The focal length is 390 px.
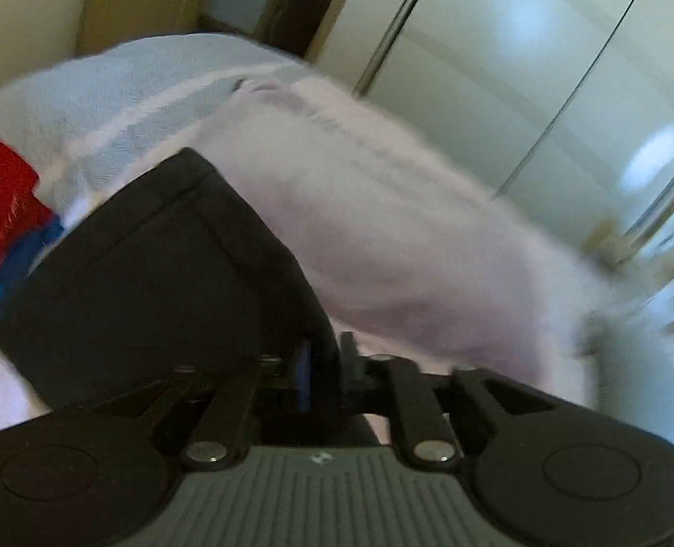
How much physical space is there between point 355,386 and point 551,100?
193.7 cm

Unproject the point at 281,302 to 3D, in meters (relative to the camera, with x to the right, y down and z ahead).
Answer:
(-0.022, 0.012, 0.155)

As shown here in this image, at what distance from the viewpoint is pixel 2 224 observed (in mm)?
255

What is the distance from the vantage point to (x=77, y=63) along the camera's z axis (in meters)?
0.51

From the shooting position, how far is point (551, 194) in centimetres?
179.5

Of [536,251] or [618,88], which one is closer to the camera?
[536,251]

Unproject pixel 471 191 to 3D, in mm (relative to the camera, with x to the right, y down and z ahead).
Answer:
(264, -157, 725)

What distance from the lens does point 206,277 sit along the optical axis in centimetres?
15.4

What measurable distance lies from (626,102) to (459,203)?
5.190ft

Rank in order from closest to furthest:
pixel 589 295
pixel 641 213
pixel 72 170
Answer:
1. pixel 72 170
2. pixel 589 295
3. pixel 641 213

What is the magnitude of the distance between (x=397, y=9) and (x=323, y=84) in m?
0.95

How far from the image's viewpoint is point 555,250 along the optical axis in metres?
1.01

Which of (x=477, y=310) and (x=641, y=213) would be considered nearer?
(x=477, y=310)

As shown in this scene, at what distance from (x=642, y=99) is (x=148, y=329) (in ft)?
7.13

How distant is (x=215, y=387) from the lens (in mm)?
88

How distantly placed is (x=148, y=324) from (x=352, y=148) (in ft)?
1.67

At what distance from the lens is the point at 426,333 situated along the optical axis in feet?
1.72

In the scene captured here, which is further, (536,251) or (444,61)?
(444,61)

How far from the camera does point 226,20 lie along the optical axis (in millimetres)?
2371

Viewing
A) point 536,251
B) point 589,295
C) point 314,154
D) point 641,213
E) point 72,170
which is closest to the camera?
point 72,170

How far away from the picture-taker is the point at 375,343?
1.646 feet

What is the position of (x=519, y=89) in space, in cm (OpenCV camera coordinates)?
(86.0, -84.4, 154.0)

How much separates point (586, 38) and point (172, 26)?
1993 mm
